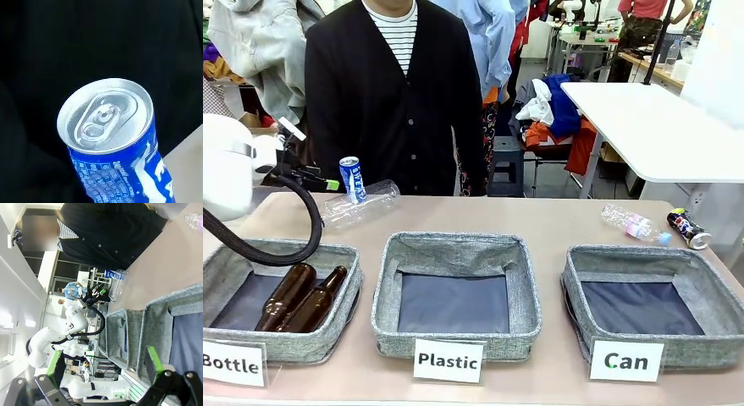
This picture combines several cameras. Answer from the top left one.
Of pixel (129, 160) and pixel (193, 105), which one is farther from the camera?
Pixel (193, 105) is further.
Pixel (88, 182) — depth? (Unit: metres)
0.204 m from the camera.
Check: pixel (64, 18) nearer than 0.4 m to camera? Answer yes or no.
Yes
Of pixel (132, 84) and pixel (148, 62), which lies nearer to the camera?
Pixel (132, 84) is in front.
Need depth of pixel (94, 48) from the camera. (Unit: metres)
It's 0.271 m away.
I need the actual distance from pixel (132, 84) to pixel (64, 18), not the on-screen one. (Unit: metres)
roughly 0.078 m
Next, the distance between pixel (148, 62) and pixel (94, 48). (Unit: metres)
They're about 0.053 m apart.
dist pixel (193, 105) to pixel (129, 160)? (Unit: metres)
0.188 m
